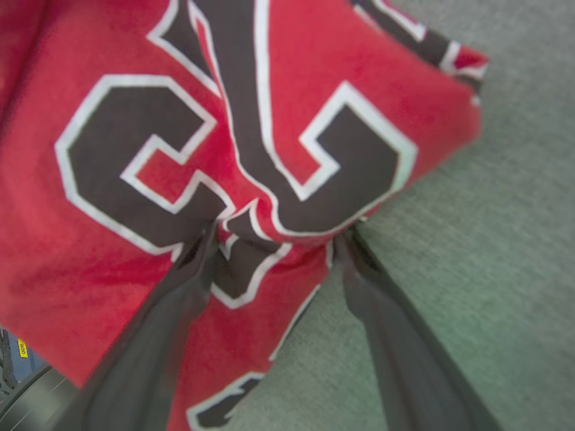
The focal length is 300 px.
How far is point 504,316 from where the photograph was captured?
2.90 inches

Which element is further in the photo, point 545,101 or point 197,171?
point 197,171

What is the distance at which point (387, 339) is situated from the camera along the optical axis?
69 millimetres

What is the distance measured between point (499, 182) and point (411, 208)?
19mm

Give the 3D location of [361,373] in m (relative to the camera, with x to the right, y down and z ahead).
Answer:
(0.022, 0.047, 0.088)

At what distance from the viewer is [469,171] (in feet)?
0.221

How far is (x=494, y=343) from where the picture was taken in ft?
0.249

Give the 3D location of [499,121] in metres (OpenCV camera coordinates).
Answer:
(0.045, -0.020, 0.064)

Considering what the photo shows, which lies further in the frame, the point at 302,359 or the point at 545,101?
the point at 302,359

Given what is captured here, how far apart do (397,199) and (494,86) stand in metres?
0.031

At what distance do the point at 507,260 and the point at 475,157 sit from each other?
26mm

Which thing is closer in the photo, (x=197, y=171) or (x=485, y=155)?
(x=485, y=155)

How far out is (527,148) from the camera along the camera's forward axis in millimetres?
64

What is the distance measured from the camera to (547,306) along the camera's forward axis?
0.071m

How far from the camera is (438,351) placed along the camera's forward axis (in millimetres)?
64

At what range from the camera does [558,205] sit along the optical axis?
2.56 inches

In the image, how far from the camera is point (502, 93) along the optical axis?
0.062m

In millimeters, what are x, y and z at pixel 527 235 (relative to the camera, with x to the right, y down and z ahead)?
(55, 5, 68)

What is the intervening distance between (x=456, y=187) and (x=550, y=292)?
0.034 meters

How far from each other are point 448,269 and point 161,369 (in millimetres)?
71

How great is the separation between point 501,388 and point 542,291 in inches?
1.17
